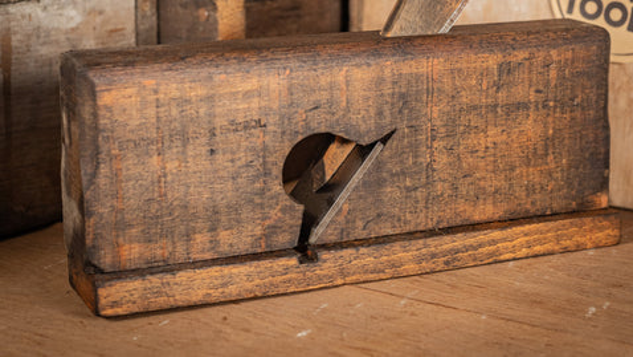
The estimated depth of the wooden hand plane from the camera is 63.4 cm.
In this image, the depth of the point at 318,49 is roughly 60.8 cm.
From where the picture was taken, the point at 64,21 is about 70.3 cm away.
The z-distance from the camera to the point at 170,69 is 58.4 cm.
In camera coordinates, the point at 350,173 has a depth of 62.4 cm.
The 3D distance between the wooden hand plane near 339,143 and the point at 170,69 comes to 9.1 cm.
